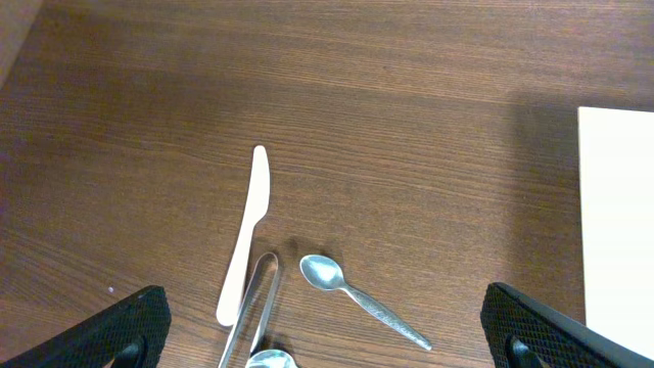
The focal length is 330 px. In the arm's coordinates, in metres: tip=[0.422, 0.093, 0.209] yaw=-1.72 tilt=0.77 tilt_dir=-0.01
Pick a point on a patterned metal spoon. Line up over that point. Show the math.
Patterned metal spoon: at (357, 296)
Where the gripper would land: (356, 292)
Error right in the picture: about 0.000 m
Error up in the picture: about -0.003 m
Picture right, in the arm's axes = (cos(yaw), sin(yaw)) = (cos(-1.72), sin(-1.72)) = (-0.149, -0.989)
Picture up, in the arm's axes = (-sin(yaw), cos(yaw)) = (0.989, -0.149)
Move = error right * picture right + error up * picture up = 0.000 * (-0.149, -0.989) + (-0.003) * (0.989, -0.149) = (-0.003, 0.000) m
New position = tip + move = (0.422, 0.093) + (-0.003, 0.000) = (0.419, 0.093) m
Length of the move = sqrt((-0.003)^2 + 0.000^2) = 0.003 m
Lined up before moving (within 0.02 m)? 0.003 < 0.02, so yes
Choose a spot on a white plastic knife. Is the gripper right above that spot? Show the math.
White plastic knife: at (245, 235)
Where the gripper would land: (356, 292)
Error right in the picture: about -0.109 m
Error up in the picture: about 0.052 m
Picture right, in the arm's axes = (cos(yaw), sin(yaw)) = (cos(-1.72), sin(-1.72)) = (-0.149, -0.989)
Picture up, in the arm's axes = (-sin(yaw), cos(yaw)) = (0.989, -0.149)
Move = error right * picture right + error up * picture up = -0.109 * (-0.149, -0.989) + 0.052 * (0.989, -0.149) = (0.068, 0.100) m
New position = tip + move = (0.422, 0.093) + (0.068, 0.100) = (0.490, 0.193) m
Length of the move = sqrt(0.068^2 + 0.100^2) = 0.121 m
Lined up (within 0.02 m)? 0.121 >= 0.02, so no
